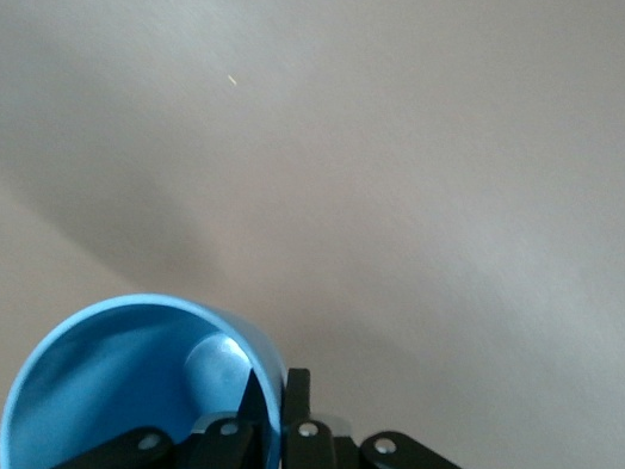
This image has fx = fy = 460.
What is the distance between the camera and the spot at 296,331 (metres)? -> I'd say 0.33 metres.
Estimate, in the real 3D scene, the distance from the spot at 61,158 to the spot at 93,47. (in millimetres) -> Roughly 74 millimetres in a straight line.
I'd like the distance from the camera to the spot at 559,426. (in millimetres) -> About 349 millimetres from the camera.
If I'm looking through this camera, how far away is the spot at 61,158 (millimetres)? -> The spot at 61,158 sits about 303 millimetres away.
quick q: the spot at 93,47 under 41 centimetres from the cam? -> Yes
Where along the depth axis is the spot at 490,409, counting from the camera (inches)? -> 14 inches or so.
